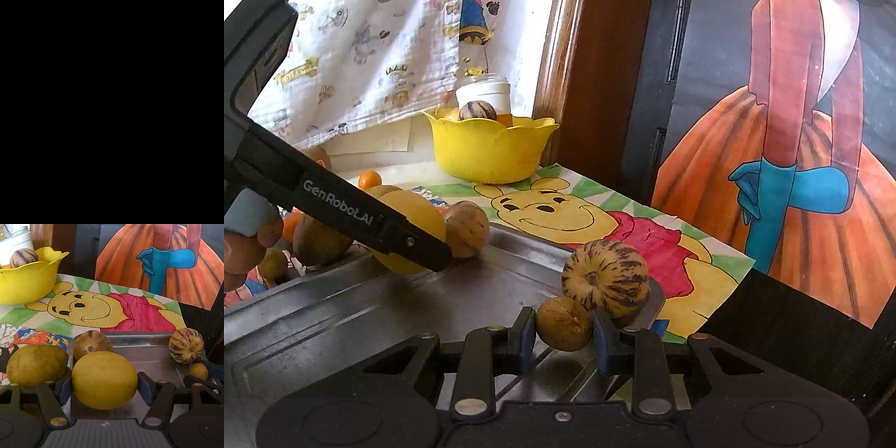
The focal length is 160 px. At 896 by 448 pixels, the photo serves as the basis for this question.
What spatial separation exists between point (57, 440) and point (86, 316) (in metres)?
0.277

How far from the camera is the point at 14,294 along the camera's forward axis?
0.257 metres

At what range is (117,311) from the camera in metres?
0.345

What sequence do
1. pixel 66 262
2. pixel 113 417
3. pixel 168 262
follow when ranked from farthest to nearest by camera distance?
pixel 168 262 → pixel 66 262 → pixel 113 417

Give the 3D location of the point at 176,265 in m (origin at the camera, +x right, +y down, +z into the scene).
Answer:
(0.276, -0.295, 0.596)

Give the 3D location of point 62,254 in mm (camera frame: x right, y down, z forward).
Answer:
(-110, -186, 320)

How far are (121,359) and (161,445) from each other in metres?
0.090

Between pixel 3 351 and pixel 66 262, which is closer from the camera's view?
pixel 3 351

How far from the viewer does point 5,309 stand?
280mm

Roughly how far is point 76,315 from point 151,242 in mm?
468

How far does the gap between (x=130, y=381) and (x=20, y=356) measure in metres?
0.108

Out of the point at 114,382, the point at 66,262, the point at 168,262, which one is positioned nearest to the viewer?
the point at 114,382

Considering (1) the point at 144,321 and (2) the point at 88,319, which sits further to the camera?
(1) the point at 144,321

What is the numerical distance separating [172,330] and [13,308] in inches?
13.35

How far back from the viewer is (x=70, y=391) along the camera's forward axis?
12.2 centimetres

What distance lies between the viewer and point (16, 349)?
0.208m

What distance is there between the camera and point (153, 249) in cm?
56.5

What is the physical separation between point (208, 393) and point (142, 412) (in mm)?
103

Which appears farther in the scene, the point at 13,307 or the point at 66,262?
the point at 66,262

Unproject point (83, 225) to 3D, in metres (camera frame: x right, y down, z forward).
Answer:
(-0.108, -0.437, 0.521)

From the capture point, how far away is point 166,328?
0.328m

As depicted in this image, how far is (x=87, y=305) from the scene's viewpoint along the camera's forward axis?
13.64 inches

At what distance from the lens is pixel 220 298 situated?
2.180 feet
